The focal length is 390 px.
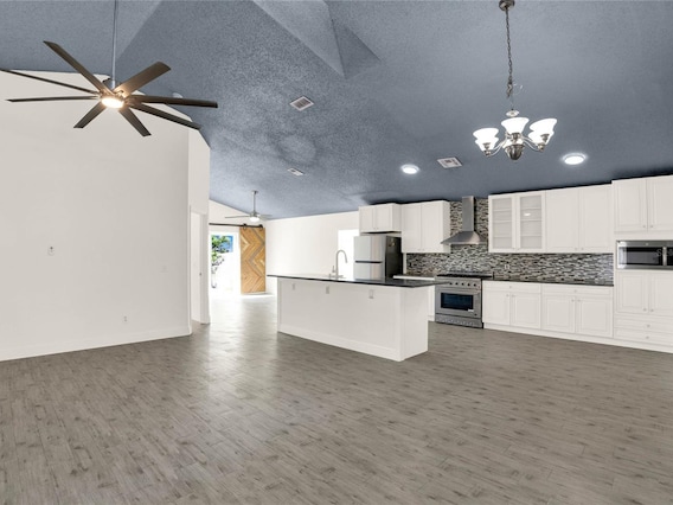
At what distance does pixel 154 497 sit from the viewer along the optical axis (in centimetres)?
206

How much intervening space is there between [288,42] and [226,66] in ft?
3.20

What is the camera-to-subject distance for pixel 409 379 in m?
4.13

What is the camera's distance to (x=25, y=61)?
14.3 feet

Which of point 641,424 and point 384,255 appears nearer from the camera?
point 641,424

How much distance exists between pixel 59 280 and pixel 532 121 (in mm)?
6397

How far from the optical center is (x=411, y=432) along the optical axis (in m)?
2.91

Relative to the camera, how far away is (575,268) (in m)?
6.59

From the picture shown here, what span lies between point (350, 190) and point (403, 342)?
419cm

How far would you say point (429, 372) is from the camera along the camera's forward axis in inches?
173

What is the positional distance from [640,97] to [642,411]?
310 centimetres

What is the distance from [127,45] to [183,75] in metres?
0.69

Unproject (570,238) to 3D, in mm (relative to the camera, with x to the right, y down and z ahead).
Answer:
(3687, -216, 6302)

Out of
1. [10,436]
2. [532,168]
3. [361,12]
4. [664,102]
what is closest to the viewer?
[10,436]

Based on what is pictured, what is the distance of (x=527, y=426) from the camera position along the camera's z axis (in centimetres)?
305

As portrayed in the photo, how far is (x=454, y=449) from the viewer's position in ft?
8.70

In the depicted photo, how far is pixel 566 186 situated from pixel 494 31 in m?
3.79

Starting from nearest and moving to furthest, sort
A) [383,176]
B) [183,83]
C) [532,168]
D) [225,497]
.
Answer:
1. [225,497]
2. [183,83]
3. [532,168]
4. [383,176]

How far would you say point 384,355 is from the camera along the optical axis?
4.98m

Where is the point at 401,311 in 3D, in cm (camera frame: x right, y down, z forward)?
(80, 73, 487)

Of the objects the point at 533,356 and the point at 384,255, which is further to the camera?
the point at 384,255

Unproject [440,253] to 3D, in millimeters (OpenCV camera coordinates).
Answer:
(2117, 11, 8074)

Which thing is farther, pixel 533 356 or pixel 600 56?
pixel 533 356
